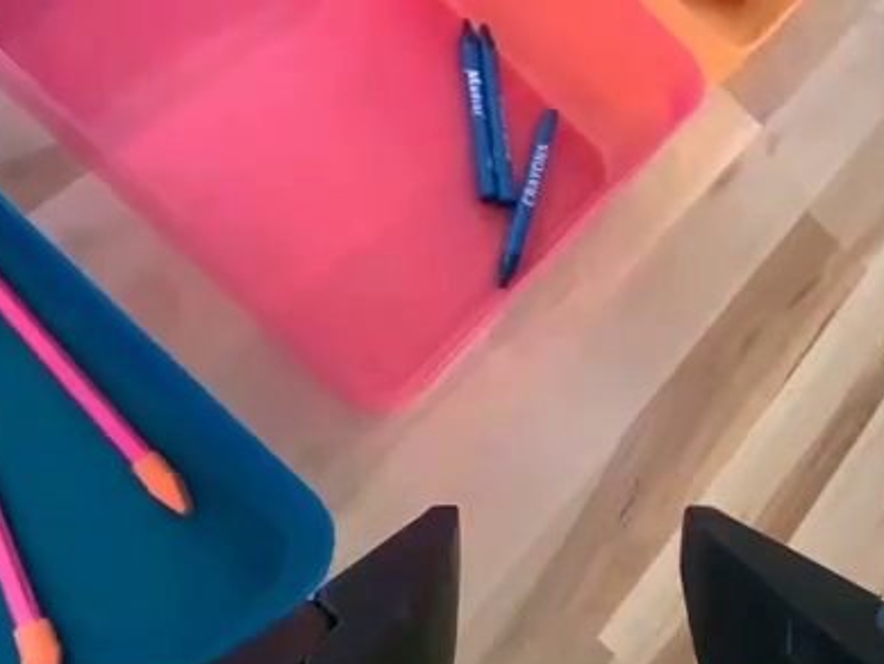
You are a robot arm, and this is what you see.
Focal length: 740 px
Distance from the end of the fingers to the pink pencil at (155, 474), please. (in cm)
19.6 cm
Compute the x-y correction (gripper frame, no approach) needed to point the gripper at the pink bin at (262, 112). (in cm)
left by 11.5 cm, up by 7.0 cm
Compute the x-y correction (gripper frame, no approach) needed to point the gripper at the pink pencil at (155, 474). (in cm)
left by 13.5 cm, down by 4.9 cm
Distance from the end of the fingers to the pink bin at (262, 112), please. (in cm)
26.3 cm
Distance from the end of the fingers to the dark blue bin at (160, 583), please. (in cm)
20.1 cm
